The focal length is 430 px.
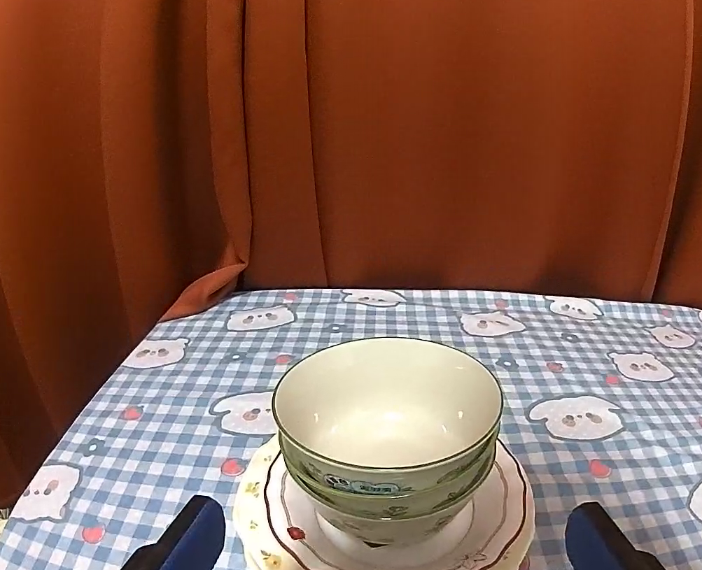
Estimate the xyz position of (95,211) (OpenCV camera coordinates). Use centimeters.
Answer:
(-40.7, -13.8, 60.1)

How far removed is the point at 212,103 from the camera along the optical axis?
0.56m

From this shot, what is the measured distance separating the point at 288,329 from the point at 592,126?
1.835 ft

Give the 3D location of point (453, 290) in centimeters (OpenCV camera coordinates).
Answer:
(17.2, 0.7, 71.3)

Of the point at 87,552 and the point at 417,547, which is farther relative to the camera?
the point at 87,552

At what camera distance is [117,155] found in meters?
0.57

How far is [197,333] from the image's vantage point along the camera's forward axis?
1.929 feet

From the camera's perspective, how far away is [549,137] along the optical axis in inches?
23.32

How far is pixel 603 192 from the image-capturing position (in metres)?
0.61

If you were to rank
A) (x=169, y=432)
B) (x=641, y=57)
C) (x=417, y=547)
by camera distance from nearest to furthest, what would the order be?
(x=417, y=547) < (x=169, y=432) < (x=641, y=57)

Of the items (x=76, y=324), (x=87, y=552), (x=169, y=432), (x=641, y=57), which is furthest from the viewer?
(x=76, y=324)

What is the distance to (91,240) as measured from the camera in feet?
2.03

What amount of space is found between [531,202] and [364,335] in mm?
342

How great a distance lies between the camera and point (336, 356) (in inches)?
10.85

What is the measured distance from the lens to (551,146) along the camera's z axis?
599mm

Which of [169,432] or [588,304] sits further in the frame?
[588,304]

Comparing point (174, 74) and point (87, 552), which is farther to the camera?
point (174, 74)

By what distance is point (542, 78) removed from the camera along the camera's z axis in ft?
1.82

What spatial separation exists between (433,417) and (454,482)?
0.07 meters

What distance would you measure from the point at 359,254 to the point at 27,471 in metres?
0.96

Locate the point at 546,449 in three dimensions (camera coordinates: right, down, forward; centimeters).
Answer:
(18.4, 15.0, 35.4)

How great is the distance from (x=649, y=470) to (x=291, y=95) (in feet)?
2.08

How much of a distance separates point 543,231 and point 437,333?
0.881 ft
